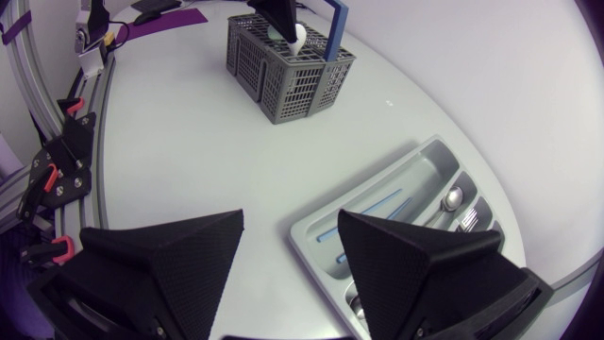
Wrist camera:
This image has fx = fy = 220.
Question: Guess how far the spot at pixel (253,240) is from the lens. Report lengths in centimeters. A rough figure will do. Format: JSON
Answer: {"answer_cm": 24}

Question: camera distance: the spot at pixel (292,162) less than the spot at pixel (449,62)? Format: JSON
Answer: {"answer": true}

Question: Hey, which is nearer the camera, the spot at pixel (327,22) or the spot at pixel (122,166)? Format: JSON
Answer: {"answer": "spot at pixel (122,166)"}

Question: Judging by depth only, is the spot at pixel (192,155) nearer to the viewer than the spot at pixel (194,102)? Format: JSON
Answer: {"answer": true}

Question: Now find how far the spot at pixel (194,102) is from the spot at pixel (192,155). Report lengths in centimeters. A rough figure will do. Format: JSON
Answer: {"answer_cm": 12}

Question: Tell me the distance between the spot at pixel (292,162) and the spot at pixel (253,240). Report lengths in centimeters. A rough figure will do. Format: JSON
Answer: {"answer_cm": 13}

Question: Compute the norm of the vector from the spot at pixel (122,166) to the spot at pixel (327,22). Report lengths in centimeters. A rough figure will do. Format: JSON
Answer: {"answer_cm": 98}

